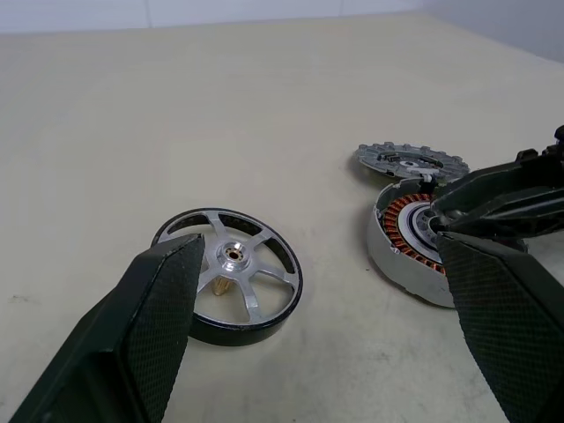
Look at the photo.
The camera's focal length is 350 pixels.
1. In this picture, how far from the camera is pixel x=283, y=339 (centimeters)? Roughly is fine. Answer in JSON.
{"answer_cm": 18}
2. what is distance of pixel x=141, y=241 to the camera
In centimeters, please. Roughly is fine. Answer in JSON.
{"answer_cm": 21}
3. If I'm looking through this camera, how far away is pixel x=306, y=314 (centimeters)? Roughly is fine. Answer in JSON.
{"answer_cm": 19}
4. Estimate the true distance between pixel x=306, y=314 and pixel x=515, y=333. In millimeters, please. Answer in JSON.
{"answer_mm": 129}
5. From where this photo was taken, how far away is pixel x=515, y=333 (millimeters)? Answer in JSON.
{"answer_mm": 68}
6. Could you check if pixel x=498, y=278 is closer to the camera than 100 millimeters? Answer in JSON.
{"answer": true}
